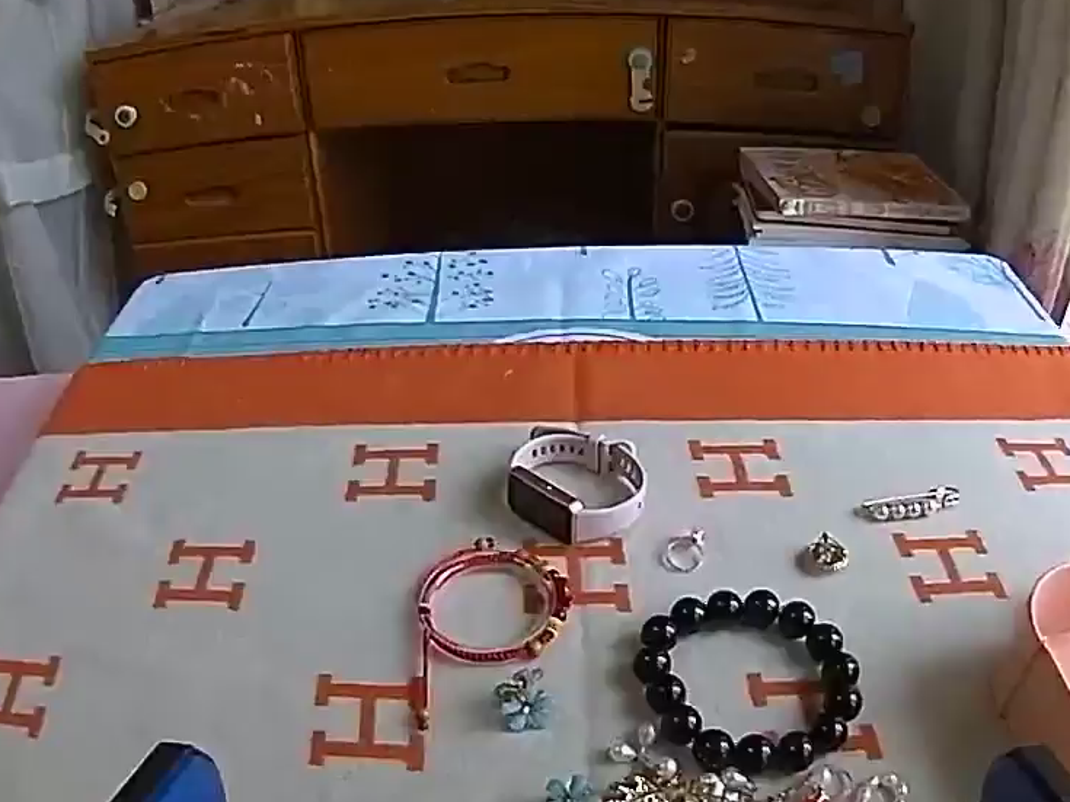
<question>The pale watch doesn't move. Which way, right or left, does the pearl bar pin need to travel in the image to reach it?</question>
<answer>left</answer>
<question>The pale watch narrower than 3.4 centimeters?</question>
<answer>no</answer>
